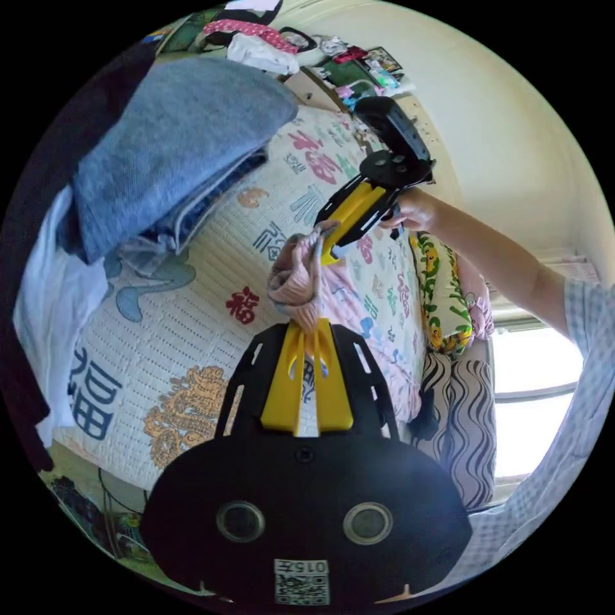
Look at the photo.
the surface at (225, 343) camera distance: 24 centimetres
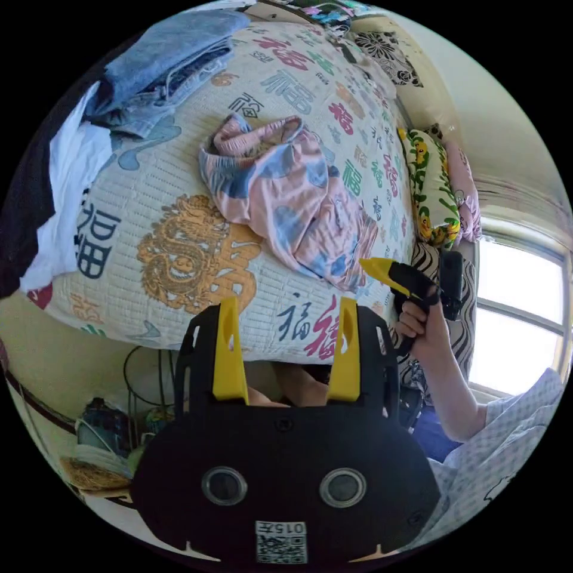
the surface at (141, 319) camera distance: 20 centimetres
